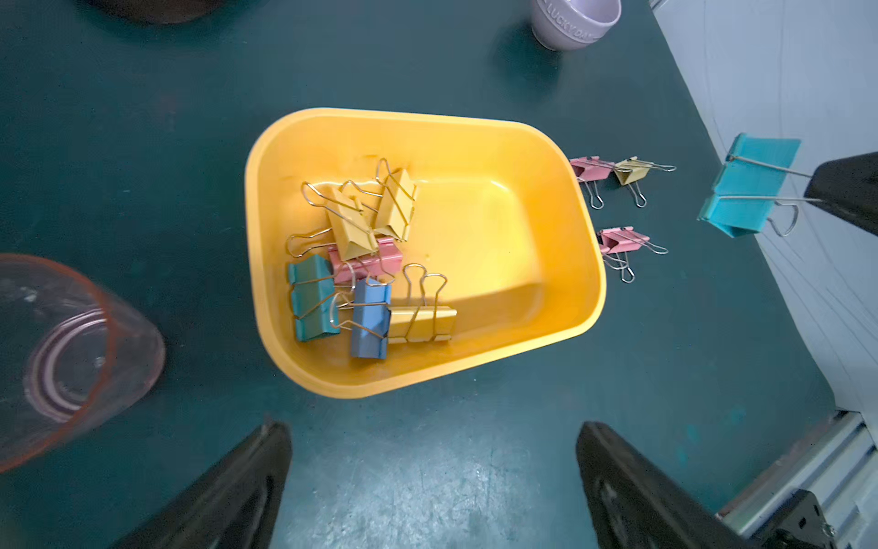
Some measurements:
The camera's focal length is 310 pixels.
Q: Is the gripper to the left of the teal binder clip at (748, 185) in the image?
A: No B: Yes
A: B
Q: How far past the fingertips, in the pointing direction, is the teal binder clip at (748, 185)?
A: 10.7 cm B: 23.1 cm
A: A
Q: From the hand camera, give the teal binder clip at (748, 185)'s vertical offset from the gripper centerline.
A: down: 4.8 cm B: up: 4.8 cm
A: B
